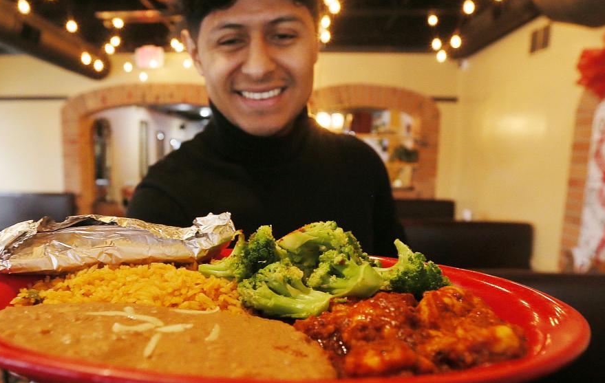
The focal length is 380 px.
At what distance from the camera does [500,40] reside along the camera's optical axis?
193 inches

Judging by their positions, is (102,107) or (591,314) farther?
(102,107)

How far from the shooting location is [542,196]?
3951mm

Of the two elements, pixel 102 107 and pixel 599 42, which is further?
pixel 102 107

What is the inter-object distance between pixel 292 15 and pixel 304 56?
0.12 metres

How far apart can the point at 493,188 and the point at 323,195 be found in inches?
174

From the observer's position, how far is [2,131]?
6.71 metres

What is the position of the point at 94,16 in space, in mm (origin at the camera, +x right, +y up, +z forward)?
(-3135, 2644, 5352)

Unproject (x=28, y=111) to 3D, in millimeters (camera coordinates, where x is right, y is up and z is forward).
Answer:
(-5146, 1501, 6689)

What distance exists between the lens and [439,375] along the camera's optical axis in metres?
0.54

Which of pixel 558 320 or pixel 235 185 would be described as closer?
pixel 558 320

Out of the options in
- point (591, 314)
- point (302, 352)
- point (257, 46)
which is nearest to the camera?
point (302, 352)

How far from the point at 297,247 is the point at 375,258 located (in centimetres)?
28

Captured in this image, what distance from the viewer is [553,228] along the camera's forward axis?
3731 mm

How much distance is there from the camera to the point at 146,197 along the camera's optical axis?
4.06ft

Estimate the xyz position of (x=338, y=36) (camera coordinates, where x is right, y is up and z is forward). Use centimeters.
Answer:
(58, 257, 613)

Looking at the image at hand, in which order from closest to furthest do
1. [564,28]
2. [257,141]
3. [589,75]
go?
[257,141] < [589,75] < [564,28]

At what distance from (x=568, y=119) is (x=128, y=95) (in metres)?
6.42

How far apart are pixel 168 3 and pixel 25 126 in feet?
15.5

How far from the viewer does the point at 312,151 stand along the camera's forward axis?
1.45 m

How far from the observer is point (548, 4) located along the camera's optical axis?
9.76 feet

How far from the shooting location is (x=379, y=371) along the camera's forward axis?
57cm

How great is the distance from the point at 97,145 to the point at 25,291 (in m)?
9.13
